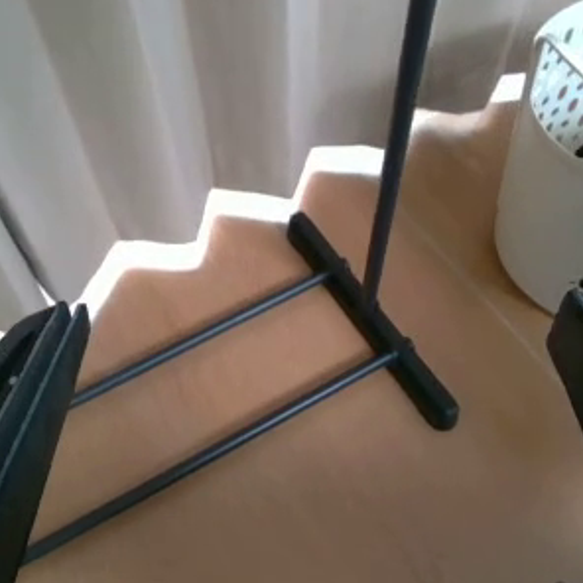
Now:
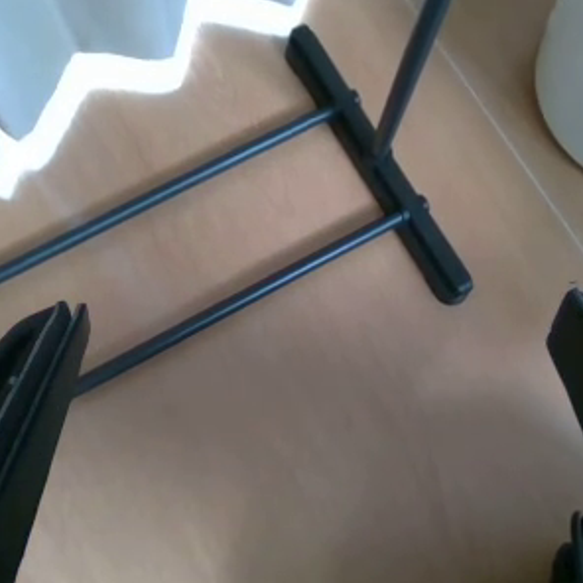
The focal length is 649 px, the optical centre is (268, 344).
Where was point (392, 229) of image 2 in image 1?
[384, 366]
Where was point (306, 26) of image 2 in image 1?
[302, 213]
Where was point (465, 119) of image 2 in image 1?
[440, 277]
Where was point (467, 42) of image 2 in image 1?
[442, 226]
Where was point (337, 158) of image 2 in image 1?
[333, 312]
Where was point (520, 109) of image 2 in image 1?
[486, 267]
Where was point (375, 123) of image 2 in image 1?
[361, 278]
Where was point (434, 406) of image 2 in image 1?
[435, 522]
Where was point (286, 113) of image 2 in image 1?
[288, 279]
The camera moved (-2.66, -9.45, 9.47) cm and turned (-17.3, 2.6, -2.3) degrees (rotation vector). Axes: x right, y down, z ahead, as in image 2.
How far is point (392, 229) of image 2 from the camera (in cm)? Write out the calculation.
In image 1: (384, 366)
Lens distortion: small
Corrected for the turn = (384, 366) rotated by (17.3, -2.6, 2.3) degrees = (360, 171)
Disparity in y = 171 - 229 = -58 px
Pixels from centre = 171 - 344 = -173 px
Depth = (focal length × move down - pixels from centre × move ahead) / disparity = (649 × (-9.45) - (-173) × 9.47) / (-58) = (-6133.05 - (-1638.31)) / (-58) = -4494.74 / (-58) = 77.5 cm
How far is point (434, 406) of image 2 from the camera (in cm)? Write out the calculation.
In image 1: (435, 522)
Lens distortion: small
Corrected for the turn = (435, 522) rotated by (17.3, -2.6, 2.3) degrees = (395, 327)
Disparity in y = 327 - 406 = -79 px
Pixels from centre = 327 - 344 = -17 px
Depth = (focal length × move down - pixels from centre × move ahead) / disparity = (649 × (-9.45) - (-17) × 9.47) / (-79) = (-6133.05 - (-160.99)) / (-79) = -5972.06 / (-79) = 75.6 cm
